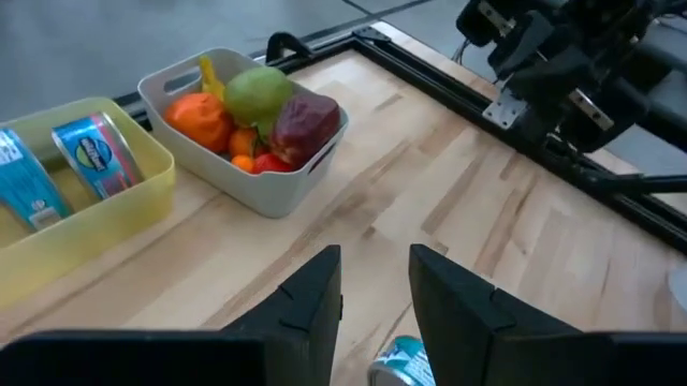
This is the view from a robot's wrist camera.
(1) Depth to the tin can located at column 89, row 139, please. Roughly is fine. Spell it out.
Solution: twenty-eight centimetres
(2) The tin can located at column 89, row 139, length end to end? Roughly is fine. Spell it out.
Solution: seven centimetres
